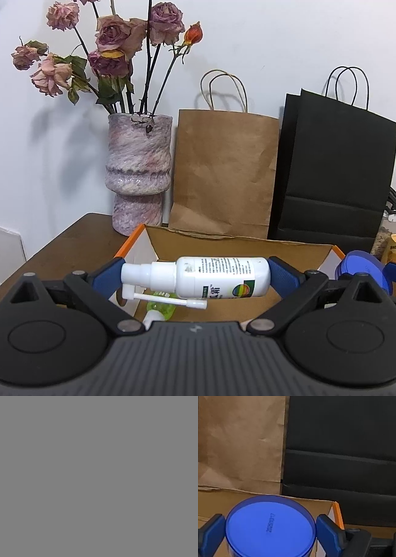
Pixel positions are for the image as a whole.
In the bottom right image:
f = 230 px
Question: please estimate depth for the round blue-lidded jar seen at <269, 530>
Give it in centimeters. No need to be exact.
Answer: That's 14 cm.

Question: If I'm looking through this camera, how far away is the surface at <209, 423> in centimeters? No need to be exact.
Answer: Estimated at 45 cm.

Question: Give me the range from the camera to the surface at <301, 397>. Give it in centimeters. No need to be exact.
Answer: Approximately 36 cm.

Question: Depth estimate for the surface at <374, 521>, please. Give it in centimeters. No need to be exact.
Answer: 41 cm.

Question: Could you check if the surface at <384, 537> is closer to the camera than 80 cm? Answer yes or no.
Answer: yes

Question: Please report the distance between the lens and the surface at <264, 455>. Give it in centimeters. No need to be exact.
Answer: Roughly 44 cm from the viewpoint.

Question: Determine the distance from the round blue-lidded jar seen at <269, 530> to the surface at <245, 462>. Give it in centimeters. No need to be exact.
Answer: The distance is about 32 cm.

